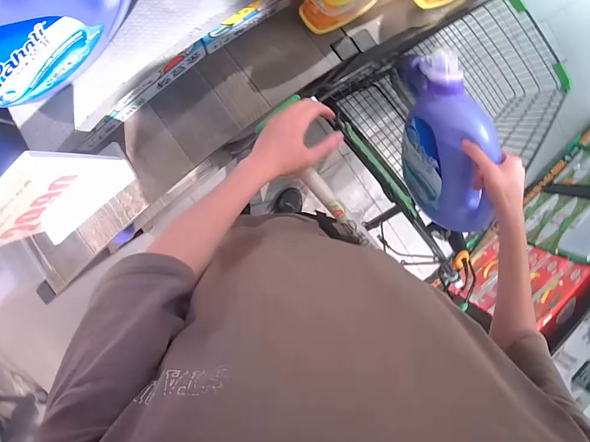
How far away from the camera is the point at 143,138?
59.7cm

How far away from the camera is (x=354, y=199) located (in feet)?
4.813

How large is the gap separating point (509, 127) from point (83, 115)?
42.09 inches

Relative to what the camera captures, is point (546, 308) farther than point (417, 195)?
Yes

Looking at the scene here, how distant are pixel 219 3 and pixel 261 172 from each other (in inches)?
9.13

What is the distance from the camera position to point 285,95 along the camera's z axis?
61.7 cm

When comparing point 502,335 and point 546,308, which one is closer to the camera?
point 502,335

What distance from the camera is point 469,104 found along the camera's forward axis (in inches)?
18.72

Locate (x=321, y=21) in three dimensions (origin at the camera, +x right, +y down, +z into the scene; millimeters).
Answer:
(40, -339, 556)

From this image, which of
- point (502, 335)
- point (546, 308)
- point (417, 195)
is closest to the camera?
point (502, 335)

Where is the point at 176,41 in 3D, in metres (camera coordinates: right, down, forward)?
(-0.153, -0.226, 0.406)

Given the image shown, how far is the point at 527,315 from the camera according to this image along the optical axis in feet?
1.290

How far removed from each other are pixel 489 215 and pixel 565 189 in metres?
1.224

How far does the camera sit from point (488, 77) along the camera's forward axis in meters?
1.023

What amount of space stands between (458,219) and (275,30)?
1.528 ft

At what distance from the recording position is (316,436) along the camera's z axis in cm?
19.6

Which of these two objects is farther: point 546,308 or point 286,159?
point 546,308

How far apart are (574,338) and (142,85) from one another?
1.187 m

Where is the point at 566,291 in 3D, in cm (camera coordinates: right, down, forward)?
(87.3, 22.8, 92.6)

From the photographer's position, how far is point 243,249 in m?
0.451

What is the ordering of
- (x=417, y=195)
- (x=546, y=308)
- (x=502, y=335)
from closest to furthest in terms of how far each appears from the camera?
(x=502, y=335)
(x=417, y=195)
(x=546, y=308)

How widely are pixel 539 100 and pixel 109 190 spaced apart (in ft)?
3.774

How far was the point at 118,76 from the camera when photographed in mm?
395
